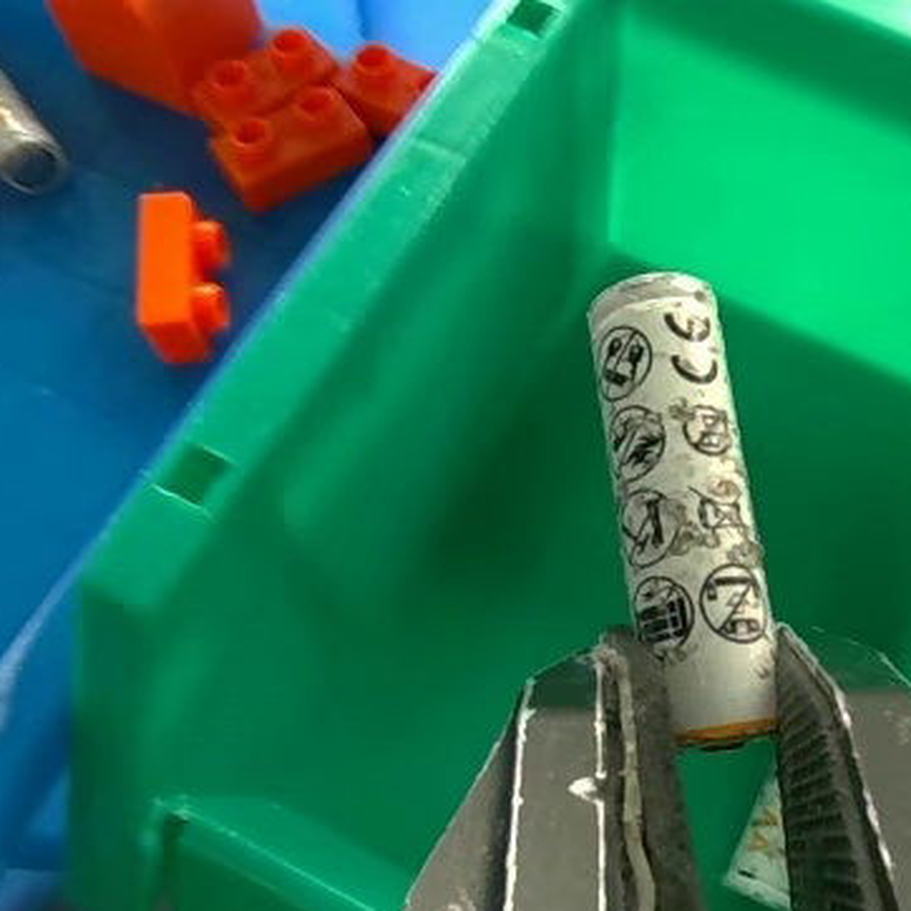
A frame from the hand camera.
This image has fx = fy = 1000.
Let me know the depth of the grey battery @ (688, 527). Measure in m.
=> 0.097
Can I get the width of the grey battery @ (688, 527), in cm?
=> 1.3
